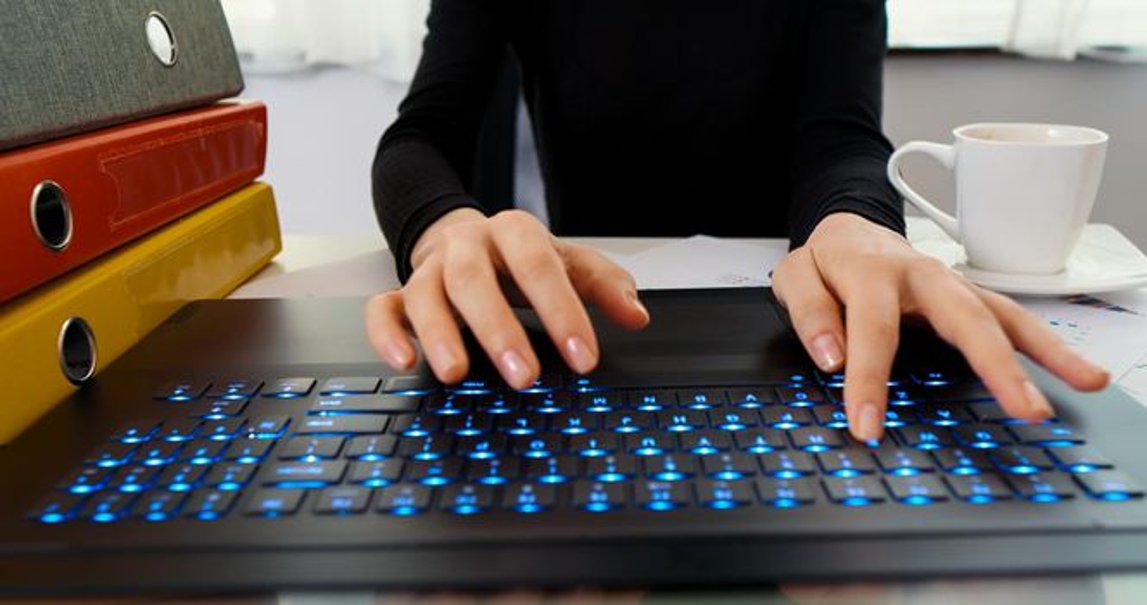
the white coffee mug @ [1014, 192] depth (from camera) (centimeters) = 58.3
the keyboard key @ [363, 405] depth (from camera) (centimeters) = 44.1
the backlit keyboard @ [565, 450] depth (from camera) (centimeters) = 40.3
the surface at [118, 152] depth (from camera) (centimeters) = 53.0
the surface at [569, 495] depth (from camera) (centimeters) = 37.7
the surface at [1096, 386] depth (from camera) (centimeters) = 42.3
